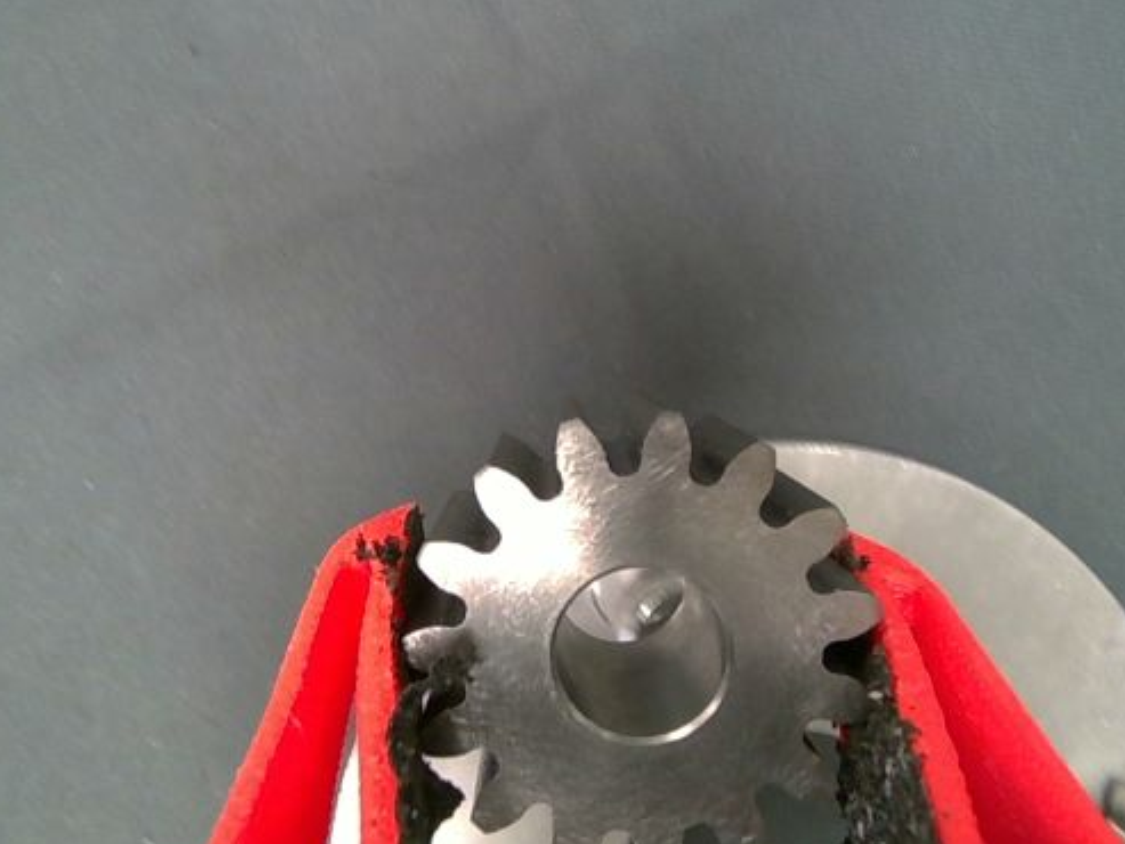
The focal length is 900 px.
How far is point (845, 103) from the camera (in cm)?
14.5
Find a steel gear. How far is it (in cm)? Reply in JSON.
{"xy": [653, 612], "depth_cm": 9.3}
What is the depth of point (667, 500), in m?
0.08
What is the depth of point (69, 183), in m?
0.14
